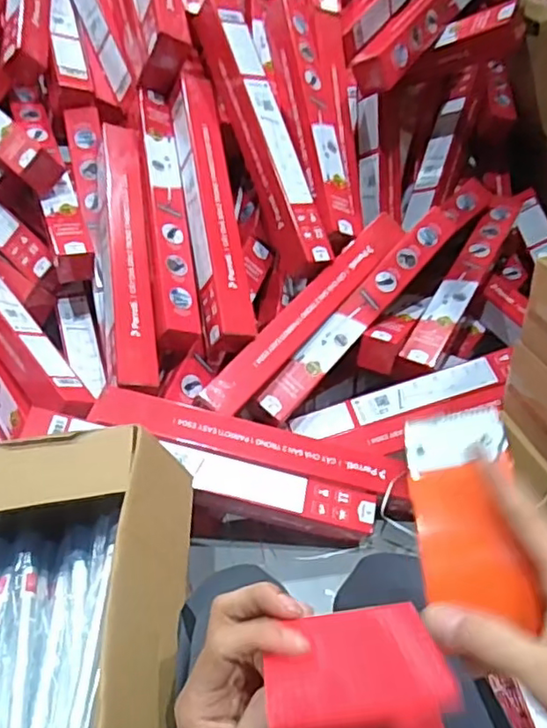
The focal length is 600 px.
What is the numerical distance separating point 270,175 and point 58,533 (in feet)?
3.15

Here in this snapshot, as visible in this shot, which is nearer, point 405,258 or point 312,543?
point 312,543

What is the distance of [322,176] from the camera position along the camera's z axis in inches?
60.42

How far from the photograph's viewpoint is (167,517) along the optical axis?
88.0 centimetres

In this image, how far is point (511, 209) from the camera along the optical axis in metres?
1.84

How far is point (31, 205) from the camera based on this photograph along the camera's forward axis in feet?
5.31

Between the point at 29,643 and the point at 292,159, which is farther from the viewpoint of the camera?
the point at 292,159

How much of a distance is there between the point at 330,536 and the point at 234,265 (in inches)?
24.76

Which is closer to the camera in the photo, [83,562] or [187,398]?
[83,562]

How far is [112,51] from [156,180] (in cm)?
53.9

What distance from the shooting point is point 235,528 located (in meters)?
1.33

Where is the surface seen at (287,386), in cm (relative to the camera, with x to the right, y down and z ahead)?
(2.9, 5.6, 135.4)

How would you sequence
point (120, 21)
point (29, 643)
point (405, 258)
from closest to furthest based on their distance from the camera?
point (29, 643) → point (405, 258) → point (120, 21)

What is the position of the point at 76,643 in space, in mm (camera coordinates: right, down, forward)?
(-258, 365, 739)

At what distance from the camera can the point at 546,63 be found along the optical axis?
6.291 ft

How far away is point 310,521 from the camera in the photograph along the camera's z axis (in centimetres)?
116.6

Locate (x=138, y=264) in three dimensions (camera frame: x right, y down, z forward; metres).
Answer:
(-0.299, -0.212, 1.354)

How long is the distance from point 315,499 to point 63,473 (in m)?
0.49

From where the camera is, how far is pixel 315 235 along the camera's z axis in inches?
57.95

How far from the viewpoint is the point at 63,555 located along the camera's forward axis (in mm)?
875

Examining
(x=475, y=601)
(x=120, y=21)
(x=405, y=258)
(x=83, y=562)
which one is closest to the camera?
(x=475, y=601)

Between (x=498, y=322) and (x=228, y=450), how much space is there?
3.032 ft

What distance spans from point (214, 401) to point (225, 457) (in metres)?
0.18
